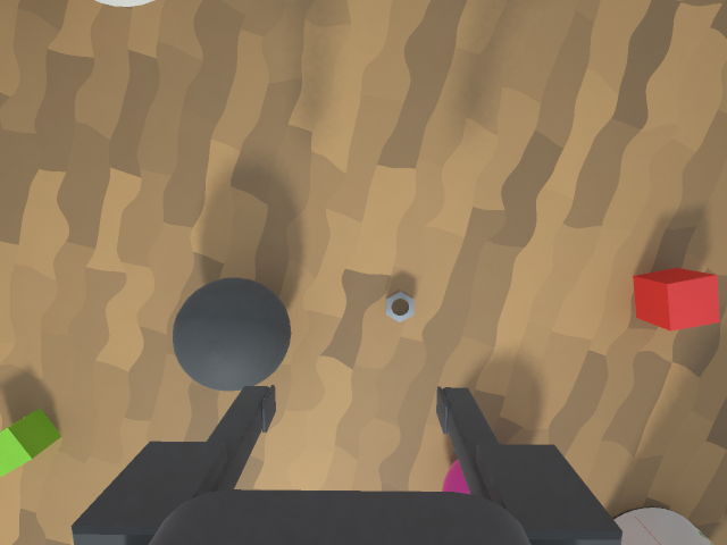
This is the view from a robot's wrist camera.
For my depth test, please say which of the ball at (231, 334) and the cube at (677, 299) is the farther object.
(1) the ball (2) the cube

(2) the cube

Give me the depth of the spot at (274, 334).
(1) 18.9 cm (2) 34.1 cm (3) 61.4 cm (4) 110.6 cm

(1) 18.9 cm

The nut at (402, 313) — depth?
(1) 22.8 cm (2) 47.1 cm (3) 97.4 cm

(1) 22.8 cm

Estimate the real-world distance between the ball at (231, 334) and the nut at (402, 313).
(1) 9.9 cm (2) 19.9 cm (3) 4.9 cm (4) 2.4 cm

(1) 9.9 cm

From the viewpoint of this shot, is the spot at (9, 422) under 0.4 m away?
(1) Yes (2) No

(1) Yes

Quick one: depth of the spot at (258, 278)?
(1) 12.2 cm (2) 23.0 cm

(2) 23.0 cm

